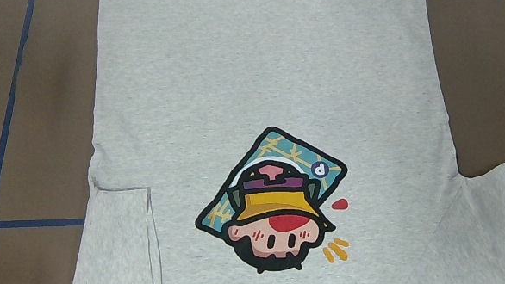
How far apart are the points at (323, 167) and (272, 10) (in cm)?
28.8
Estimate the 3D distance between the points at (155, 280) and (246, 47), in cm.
37.9
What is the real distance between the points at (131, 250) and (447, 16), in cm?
61.4
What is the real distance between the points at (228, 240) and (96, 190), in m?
0.20
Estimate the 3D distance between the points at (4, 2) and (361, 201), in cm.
66.1
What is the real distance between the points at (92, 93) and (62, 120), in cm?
5.9
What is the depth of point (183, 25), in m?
0.96
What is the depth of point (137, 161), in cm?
85.4
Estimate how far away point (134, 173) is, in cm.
84.5
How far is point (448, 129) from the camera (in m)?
0.90
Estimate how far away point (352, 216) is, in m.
0.83
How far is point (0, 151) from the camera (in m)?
0.85
